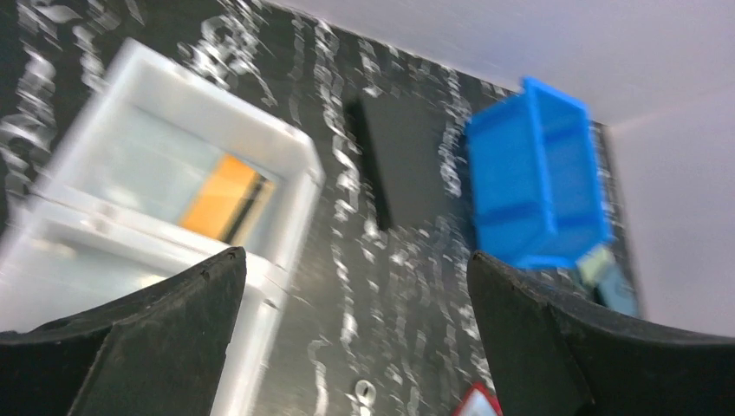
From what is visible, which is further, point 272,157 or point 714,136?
point 714,136

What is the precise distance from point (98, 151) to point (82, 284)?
10.5cm

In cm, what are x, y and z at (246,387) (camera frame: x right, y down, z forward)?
(-8.7, 13.5, 28.4)

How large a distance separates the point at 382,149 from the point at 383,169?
0.024m

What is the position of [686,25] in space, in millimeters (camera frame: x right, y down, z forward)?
(456, -261, 519)

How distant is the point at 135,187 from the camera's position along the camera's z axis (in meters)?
0.307

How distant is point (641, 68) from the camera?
24.82 inches

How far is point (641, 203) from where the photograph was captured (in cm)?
81.0

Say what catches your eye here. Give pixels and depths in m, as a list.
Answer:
- orange card (221, 198): 0.342 m
- white bin (217, 130): 0.322 m

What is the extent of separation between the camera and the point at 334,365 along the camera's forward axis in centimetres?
37.5

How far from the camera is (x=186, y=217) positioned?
12.73 inches

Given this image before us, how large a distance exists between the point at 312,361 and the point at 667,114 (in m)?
0.881

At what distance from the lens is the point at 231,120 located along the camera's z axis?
30.7cm

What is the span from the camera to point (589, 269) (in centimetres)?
65.0

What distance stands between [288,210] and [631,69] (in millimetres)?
645

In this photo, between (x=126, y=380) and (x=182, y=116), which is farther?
(x=182, y=116)

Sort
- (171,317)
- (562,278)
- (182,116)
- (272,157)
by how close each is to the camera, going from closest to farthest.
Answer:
1. (171,317)
2. (182,116)
3. (272,157)
4. (562,278)

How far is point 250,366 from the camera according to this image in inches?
11.40
